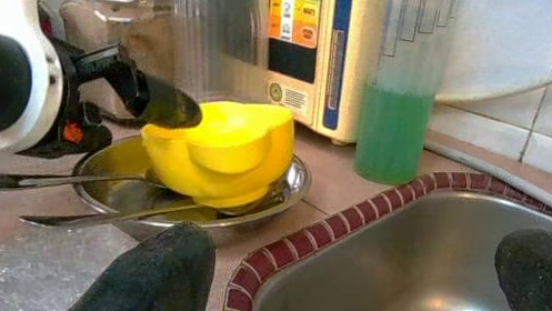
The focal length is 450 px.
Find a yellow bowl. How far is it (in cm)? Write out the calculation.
Pixel: (223, 162)
Opposite edges: (148, 155), (292, 155)
Apparent span = 292 - 148 = 144 px
True span ≈ 9.5 cm
Depth = focal length · true span / apparent span = 450 · 9.5 / 144 = 29.7 cm
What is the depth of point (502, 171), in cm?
43.7
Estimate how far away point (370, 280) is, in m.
0.396
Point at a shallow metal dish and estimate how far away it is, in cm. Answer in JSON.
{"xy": [124, 157], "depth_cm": 33.8}
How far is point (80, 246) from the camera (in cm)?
24.9
